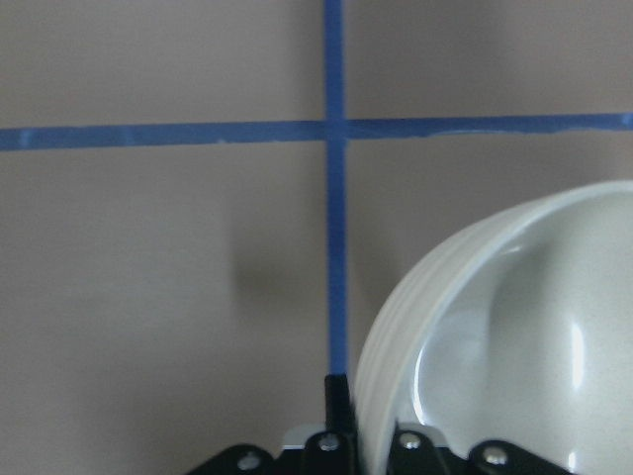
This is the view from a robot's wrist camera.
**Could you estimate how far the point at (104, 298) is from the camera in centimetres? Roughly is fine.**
22 cm.

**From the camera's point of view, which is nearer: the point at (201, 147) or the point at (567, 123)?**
The point at (201, 147).

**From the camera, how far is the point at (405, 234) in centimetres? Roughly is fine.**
25 cm.

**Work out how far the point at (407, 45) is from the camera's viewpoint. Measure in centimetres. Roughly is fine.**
24 cm.

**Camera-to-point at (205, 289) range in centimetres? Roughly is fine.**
23 cm.

